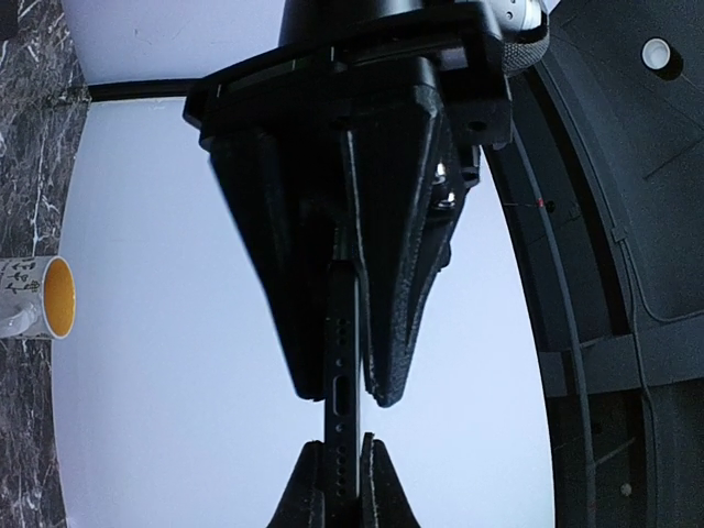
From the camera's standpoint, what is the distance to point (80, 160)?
1.980 feet

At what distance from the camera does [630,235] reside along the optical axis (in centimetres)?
208.9

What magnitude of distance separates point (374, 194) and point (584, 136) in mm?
3091

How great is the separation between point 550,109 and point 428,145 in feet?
10.772

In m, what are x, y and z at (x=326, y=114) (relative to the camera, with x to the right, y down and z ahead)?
(-0.004, -0.037, 0.088)

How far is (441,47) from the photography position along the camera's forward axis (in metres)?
0.080

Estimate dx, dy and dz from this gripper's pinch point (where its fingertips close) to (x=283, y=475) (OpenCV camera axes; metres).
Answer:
(-0.096, 0.291, 0.451)

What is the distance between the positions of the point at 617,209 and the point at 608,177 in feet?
0.830

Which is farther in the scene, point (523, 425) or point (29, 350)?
point (523, 425)

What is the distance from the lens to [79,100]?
558mm

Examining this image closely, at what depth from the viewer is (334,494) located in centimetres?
6.9

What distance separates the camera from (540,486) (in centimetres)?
64.9

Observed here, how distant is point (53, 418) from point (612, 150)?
3240mm

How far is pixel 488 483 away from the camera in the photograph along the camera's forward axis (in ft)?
2.053

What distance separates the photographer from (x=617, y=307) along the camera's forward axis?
211.6 centimetres

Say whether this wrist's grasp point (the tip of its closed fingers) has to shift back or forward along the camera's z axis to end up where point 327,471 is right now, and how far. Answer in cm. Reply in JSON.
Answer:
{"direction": "back", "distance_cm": 2.4}

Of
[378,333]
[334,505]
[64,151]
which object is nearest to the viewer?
[334,505]

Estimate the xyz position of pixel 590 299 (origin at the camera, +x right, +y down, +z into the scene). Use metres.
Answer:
(1.767, 0.246, 2.279)

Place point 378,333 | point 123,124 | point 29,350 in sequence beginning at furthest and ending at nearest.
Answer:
point 123,124, point 29,350, point 378,333

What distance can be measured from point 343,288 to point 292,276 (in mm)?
13

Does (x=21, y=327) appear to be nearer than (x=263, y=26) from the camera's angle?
Yes

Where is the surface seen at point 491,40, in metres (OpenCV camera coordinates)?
(0.035, -0.053, 0.074)

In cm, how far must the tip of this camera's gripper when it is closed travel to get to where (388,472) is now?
2.2

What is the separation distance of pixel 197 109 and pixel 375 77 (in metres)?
0.061

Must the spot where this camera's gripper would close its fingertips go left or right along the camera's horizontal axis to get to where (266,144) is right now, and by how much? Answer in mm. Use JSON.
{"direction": "left", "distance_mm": 20}

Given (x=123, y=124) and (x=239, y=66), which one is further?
(x=123, y=124)

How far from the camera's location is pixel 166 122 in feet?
2.258
